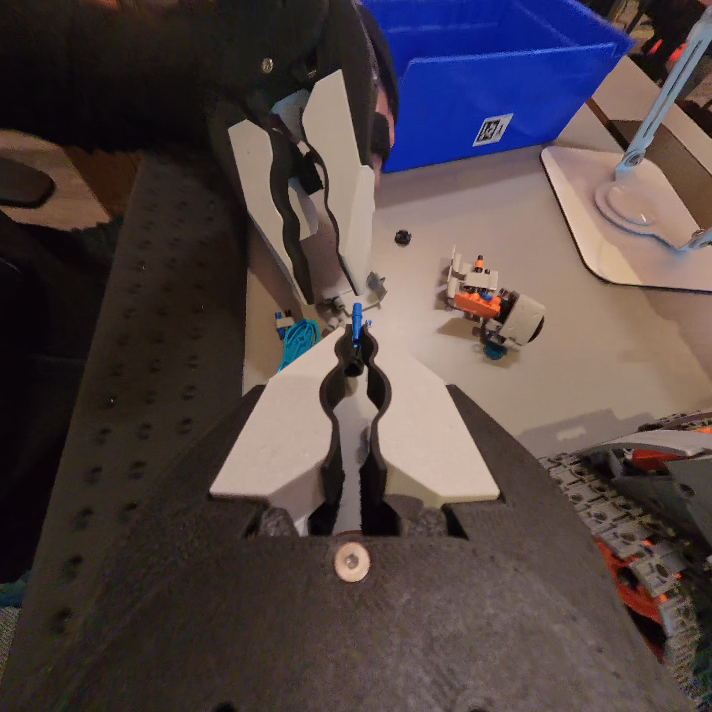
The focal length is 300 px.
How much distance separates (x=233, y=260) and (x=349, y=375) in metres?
0.136

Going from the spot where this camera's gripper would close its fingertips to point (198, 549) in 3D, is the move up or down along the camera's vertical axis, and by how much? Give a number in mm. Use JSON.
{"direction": "down", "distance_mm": 50}

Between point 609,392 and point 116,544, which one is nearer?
point 116,544

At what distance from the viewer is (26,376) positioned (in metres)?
0.219

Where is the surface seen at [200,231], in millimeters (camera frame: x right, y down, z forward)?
(-130, -104, 250)

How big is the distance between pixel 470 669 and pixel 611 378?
298 millimetres

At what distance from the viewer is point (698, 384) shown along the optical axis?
0.262 meters

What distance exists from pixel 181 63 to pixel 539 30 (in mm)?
445

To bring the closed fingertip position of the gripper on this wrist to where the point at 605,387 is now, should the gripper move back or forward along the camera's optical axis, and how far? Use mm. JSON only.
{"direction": "forward", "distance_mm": 98}

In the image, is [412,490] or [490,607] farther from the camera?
[412,490]

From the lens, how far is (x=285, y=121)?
173 mm

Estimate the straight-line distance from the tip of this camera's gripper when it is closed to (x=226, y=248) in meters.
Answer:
0.162

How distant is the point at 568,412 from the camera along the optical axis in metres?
0.237

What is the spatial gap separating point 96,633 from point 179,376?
0.563 feet

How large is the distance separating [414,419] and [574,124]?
1.914ft

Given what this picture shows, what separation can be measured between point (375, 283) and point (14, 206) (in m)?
0.572

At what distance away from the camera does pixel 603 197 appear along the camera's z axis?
350mm

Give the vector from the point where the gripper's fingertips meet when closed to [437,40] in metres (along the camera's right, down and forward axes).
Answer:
(0.112, -0.421, 0.260)

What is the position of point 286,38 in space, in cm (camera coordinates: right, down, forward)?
(-3.2, -14.6, 13.7)

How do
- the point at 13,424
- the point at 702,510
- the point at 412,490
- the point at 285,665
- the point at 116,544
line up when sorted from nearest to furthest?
1. the point at 285,665
2. the point at 412,490
3. the point at 702,510
4. the point at 116,544
5. the point at 13,424

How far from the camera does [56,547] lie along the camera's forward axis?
5.96 inches

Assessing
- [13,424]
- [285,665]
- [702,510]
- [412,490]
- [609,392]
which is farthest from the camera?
[609,392]

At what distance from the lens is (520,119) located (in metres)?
0.347

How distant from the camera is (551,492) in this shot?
65 mm

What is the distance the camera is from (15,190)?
0.439 metres

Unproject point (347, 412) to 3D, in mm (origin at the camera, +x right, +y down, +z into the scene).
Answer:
(-6, 41, 218)

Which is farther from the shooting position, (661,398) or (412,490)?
(661,398)
